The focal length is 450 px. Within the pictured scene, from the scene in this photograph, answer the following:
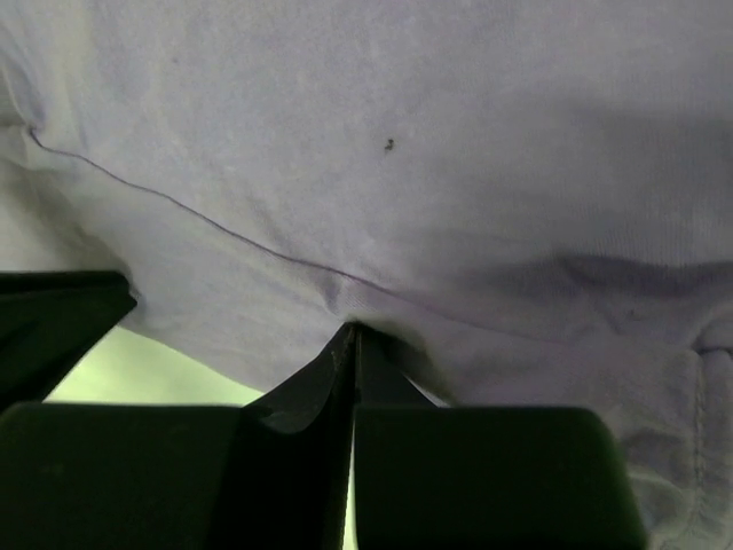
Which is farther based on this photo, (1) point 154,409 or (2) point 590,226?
(2) point 590,226

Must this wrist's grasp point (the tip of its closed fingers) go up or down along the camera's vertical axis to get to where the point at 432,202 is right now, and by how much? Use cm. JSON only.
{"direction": "up", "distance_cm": 3.5}

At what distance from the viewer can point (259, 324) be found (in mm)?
167

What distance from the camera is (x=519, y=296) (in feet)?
0.350

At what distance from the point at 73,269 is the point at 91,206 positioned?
5.8 centimetres

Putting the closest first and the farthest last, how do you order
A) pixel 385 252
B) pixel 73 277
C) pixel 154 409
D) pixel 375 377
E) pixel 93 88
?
pixel 154 409 < pixel 375 377 < pixel 385 252 < pixel 93 88 < pixel 73 277

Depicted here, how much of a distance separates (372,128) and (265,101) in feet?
0.103

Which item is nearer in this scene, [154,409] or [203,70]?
[154,409]

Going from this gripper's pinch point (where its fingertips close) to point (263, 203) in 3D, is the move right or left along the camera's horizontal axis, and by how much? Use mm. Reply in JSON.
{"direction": "left", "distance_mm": 27}

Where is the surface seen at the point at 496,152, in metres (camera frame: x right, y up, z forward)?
(0.024, 0.024, 0.092)

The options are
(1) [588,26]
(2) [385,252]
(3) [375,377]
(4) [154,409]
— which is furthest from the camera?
(2) [385,252]

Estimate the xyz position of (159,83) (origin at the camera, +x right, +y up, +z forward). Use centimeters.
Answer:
(-6.3, 5.5, 12.9)

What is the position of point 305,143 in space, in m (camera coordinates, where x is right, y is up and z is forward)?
(-0.018, 0.033, 0.116)

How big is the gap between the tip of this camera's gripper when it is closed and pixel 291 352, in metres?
0.032

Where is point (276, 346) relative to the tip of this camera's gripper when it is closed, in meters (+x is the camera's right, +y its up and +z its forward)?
(-0.032, -0.009, 0.019)

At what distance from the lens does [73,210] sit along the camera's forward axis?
0.190 m

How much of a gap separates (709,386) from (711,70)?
0.062m

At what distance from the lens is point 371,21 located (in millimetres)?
91

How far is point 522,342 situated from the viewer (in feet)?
0.366

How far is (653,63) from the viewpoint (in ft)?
0.240

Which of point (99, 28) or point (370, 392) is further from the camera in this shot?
point (99, 28)

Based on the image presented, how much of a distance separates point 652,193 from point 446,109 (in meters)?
0.043

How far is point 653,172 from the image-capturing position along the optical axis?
8.0 cm

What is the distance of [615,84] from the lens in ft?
0.253

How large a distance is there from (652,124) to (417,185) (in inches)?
1.87

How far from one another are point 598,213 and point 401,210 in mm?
44

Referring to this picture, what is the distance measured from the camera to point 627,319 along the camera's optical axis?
9.7 cm
